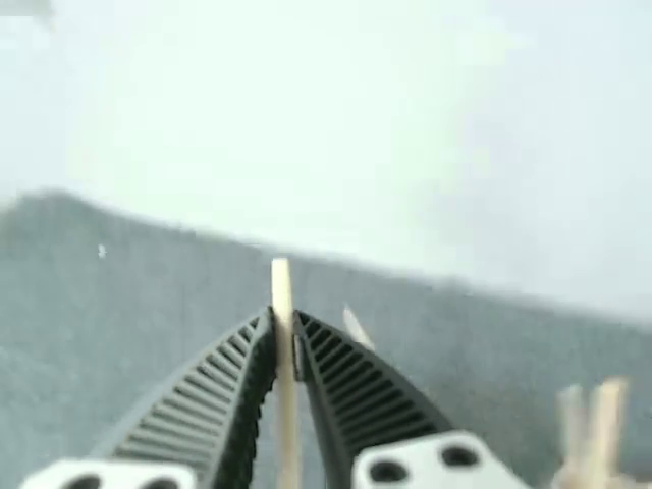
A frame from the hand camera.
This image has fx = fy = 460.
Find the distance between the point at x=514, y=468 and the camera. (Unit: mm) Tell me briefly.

The camera is separated from the point at x=514, y=468 by 367 mm.

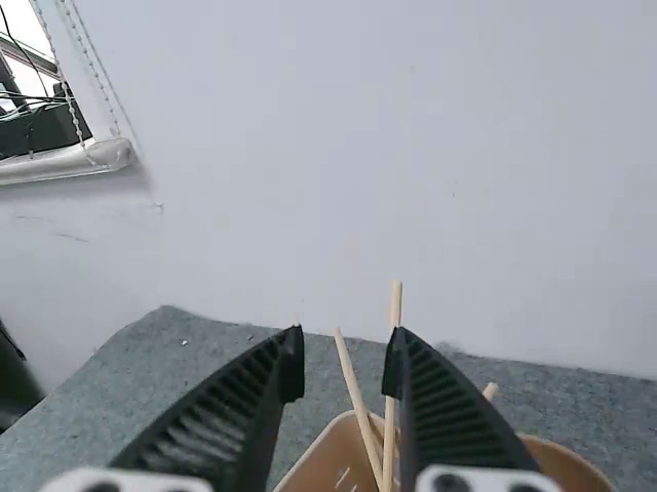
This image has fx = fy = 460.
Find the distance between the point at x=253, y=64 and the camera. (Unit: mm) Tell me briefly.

The camera is separated from the point at x=253, y=64 by 416 mm.

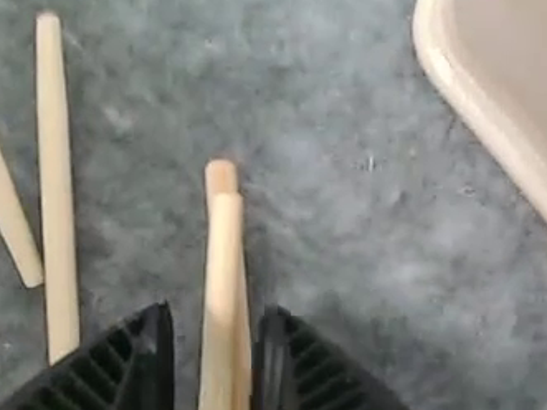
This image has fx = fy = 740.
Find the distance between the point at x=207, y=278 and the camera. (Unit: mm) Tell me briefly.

The camera is separated from the point at x=207, y=278 by 137 mm.

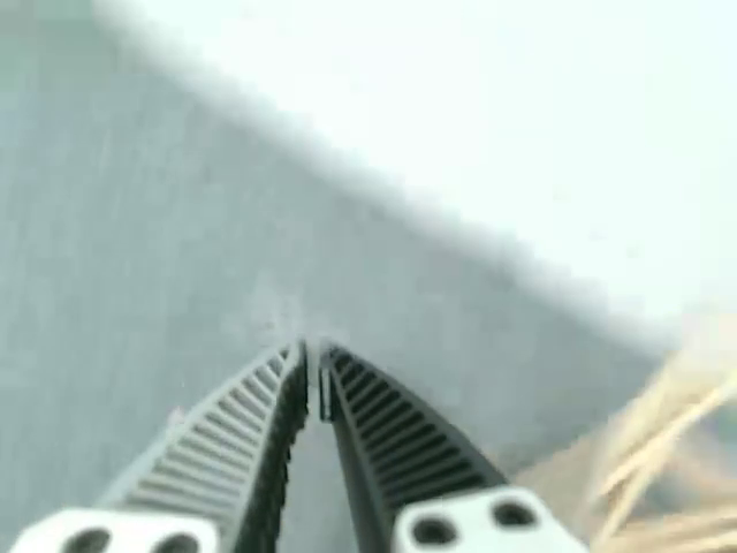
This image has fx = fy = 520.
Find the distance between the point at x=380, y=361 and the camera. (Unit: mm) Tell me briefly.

The camera is separated from the point at x=380, y=361 by 368 mm.

